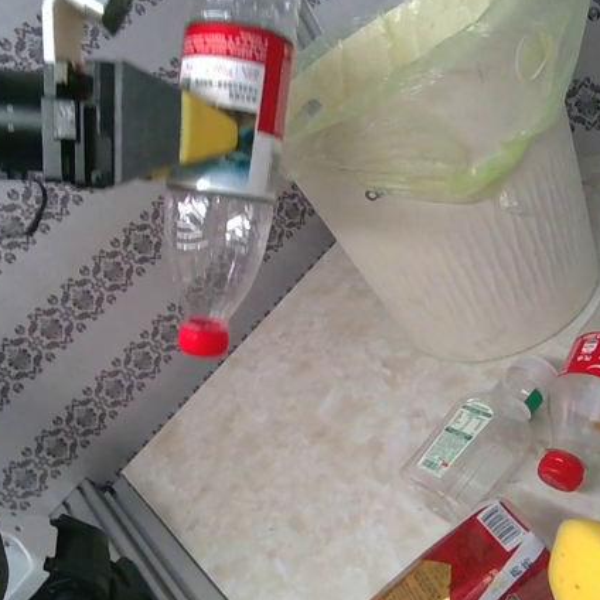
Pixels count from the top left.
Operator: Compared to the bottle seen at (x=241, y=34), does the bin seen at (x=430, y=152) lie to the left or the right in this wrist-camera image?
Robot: Right.
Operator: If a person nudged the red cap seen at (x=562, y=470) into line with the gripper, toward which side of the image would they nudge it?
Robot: Left.
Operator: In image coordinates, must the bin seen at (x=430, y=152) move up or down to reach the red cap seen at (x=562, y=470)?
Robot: Down.
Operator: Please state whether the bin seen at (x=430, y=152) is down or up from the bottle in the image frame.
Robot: Down.
